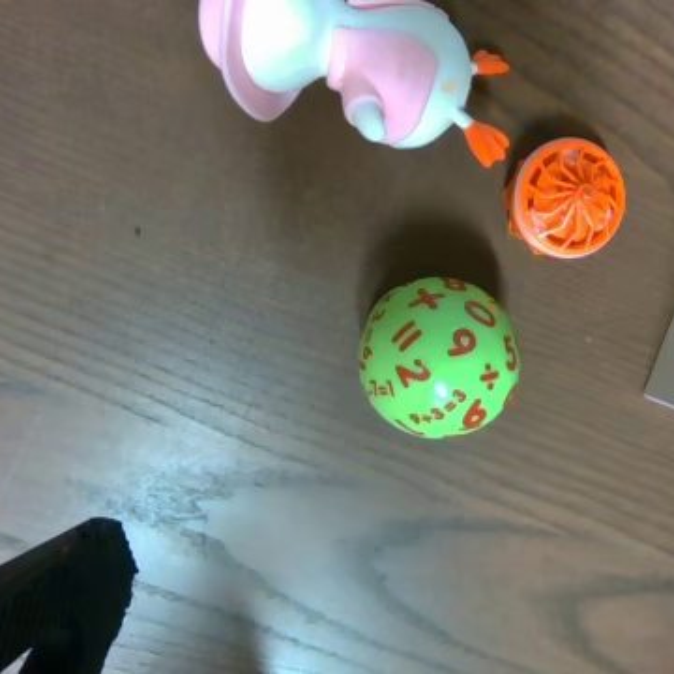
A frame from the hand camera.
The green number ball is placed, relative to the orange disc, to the left in this shot.
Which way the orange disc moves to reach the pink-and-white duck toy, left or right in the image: left.
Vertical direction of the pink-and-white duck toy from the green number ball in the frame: up
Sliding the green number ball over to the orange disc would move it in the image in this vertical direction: up.
